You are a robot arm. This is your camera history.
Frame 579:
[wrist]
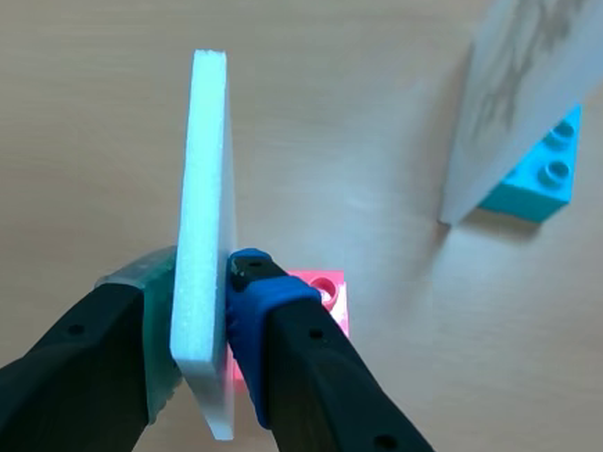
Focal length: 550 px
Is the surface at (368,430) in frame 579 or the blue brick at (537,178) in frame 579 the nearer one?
the surface at (368,430) in frame 579
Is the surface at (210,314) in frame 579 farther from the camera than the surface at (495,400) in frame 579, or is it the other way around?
the surface at (495,400) in frame 579
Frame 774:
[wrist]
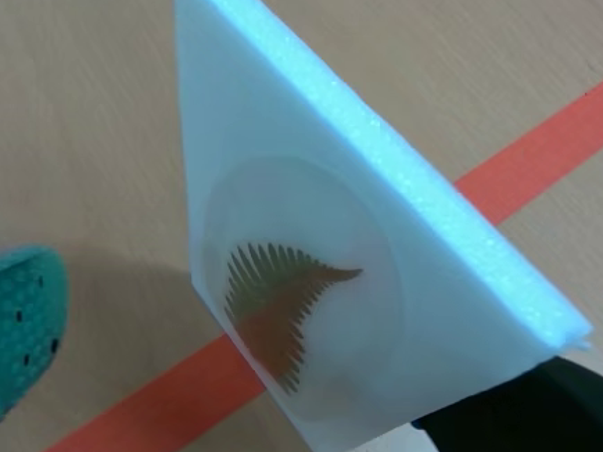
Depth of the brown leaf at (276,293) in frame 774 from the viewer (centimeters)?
11.2 centimetres
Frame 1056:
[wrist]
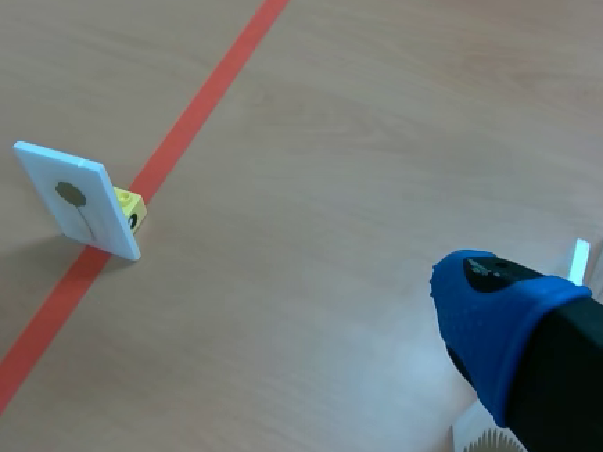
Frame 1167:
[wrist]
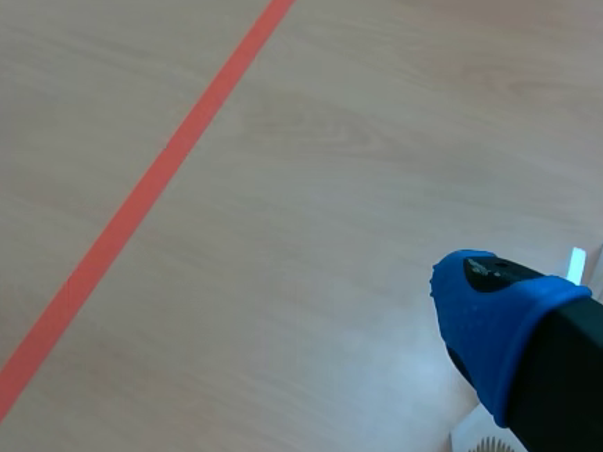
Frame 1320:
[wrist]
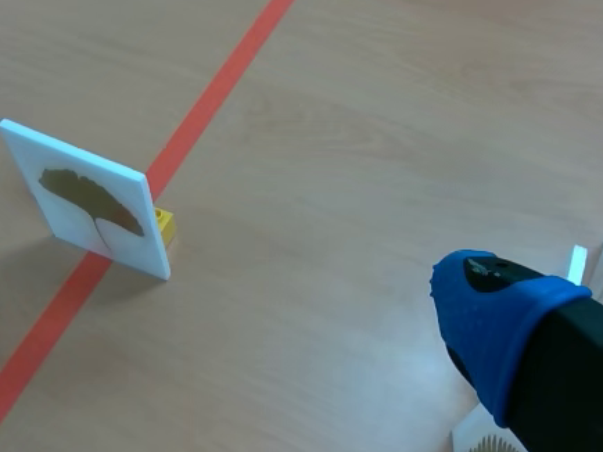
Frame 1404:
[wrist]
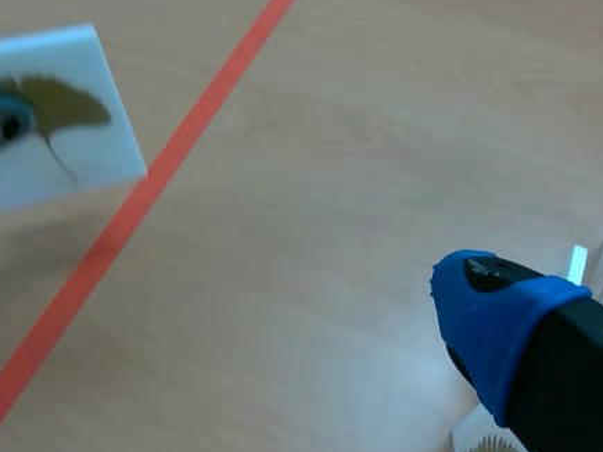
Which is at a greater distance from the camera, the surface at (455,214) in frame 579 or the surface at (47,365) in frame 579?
the surface at (455,214) in frame 579
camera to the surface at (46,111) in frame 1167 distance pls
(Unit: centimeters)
43.2 centimetres
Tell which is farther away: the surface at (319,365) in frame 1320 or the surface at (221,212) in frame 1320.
the surface at (221,212) in frame 1320
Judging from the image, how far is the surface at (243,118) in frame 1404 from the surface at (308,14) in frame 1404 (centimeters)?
13.8 centimetres
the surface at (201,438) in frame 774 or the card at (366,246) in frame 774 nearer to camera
the card at (366,246) in frame 774
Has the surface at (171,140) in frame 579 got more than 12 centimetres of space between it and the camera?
yep
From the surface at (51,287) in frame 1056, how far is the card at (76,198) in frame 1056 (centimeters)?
7.3 centimetres
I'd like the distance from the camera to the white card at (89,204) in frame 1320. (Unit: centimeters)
31.1 centimetres
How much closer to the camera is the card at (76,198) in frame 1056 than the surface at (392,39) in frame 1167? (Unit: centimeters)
18.1 centimetres
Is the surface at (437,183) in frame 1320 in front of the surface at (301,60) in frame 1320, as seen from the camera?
yep
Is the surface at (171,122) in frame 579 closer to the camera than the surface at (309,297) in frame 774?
nope
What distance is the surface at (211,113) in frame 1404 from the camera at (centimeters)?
43.2 centimetres
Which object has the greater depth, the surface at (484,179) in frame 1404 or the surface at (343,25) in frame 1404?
the surface at (343,25) in frame 1404
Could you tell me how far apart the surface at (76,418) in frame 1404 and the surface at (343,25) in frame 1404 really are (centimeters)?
38.4 centimetres
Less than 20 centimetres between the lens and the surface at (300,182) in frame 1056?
nope
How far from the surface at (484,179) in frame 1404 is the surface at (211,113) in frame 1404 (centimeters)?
21.2 centimetres
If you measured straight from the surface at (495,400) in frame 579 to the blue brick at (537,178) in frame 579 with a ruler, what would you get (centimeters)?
7.9 centimetres
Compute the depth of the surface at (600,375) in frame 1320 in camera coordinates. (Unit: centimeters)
7.5 centimetres
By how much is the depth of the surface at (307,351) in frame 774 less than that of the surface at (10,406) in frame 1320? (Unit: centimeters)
18.4 centimetres
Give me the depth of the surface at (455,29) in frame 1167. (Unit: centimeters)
49.3 centimetres
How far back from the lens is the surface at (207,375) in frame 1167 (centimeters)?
31.6 centimetres
